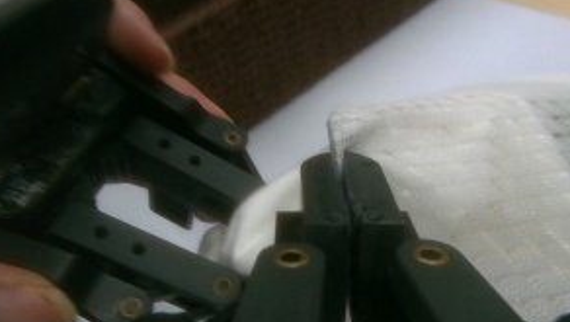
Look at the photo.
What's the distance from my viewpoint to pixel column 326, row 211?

101 mm.

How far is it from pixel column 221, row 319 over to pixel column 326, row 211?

34 mm.

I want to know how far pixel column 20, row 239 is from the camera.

79 mm.

